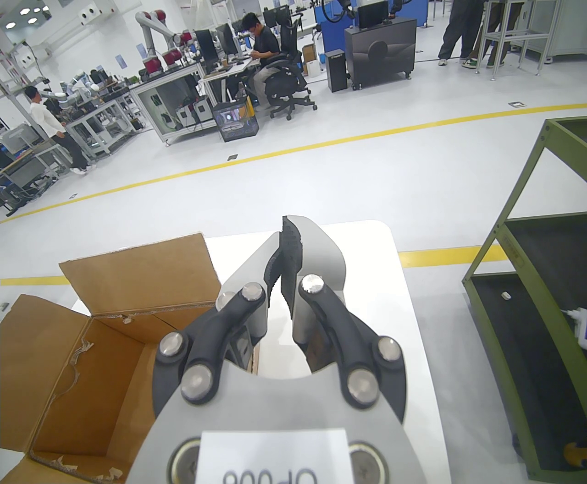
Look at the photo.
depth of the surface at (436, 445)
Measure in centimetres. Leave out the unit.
28.9
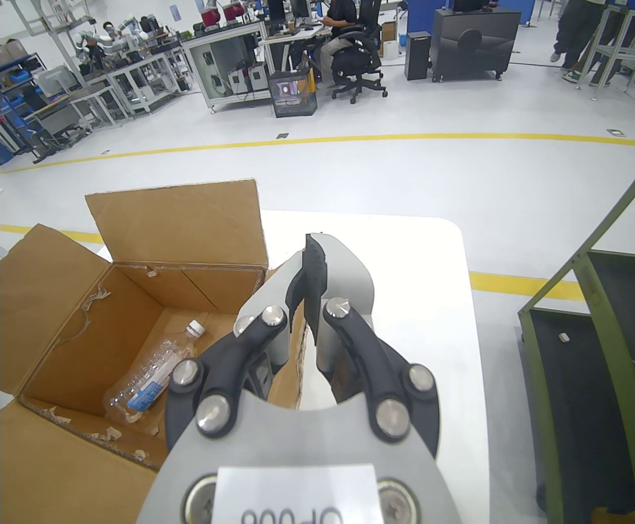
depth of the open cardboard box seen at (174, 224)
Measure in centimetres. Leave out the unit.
34.5
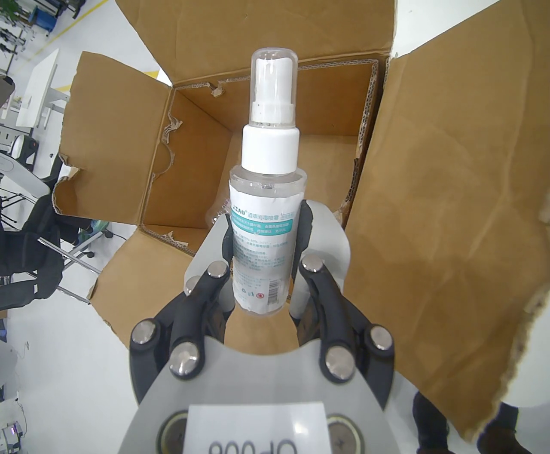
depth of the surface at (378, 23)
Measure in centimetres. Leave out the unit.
14.6
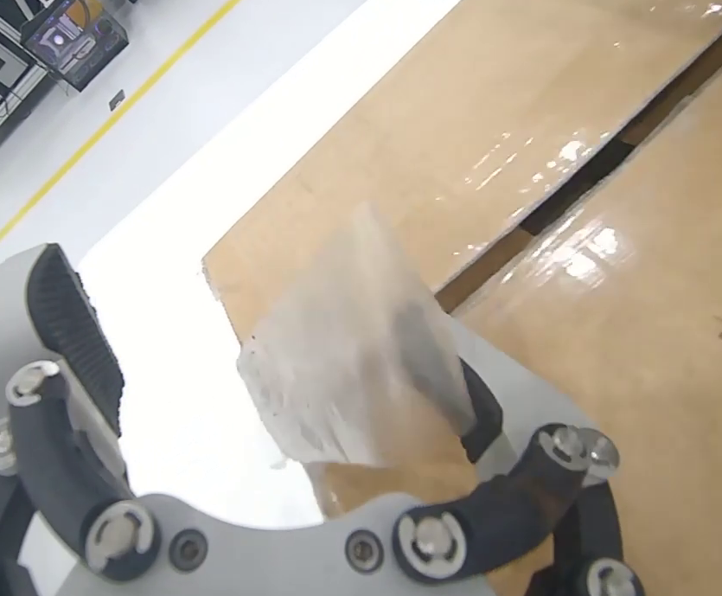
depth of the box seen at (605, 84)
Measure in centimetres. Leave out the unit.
17.4
